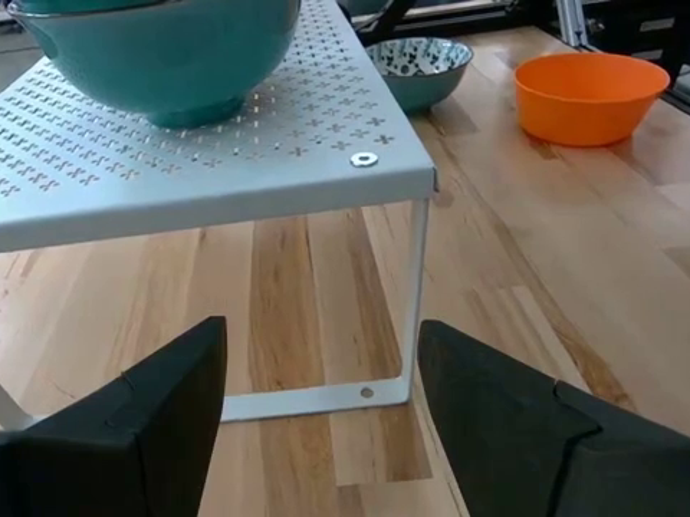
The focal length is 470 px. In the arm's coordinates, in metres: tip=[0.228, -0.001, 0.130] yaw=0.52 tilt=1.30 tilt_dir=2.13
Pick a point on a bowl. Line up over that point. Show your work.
Bowl: pixel (584, 102)
Where the gripper would land: below the picture
Offset right in the picture: about 0.219 m
Offset up in the picture: about 0.300 m
Picture right, in the arm's axes = (cos(yaw), sin(yaw)) = (cos(0.52), sin(0.52)) = (0.868, 0.497)
Picture up, in the arm's axes = (-sin(yaw), cos(yaw)) = (-0.497, 0.868)
Move = offset right * picture right + offset up * picture up = 0.219 * (0.868, 0.497) + 0.300 * (-0.497, 0.868) = (0.041, 0.369) m
Target = tip + move = (0.228, -0.001) + (0.041, 0.369) = (0.269, 0.368) m
Distance to move = sqrt(0.041^2 + 0.369^2) = 0.371 m
Lined up before the move (within 0.02 m)? 0.371 >= 0.02, so no
